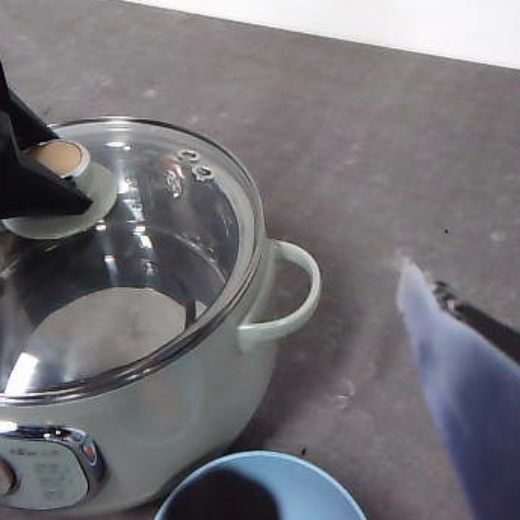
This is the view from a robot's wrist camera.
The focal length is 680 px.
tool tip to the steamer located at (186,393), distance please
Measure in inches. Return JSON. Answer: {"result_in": 9.9}
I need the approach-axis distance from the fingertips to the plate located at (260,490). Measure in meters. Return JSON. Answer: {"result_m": 0.179}
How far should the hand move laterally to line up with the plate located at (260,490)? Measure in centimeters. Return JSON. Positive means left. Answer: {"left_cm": -2.8}
